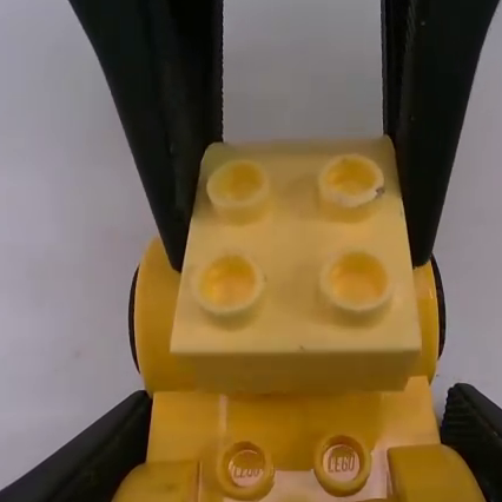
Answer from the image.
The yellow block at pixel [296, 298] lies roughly 0.042 metres from the fingertips.
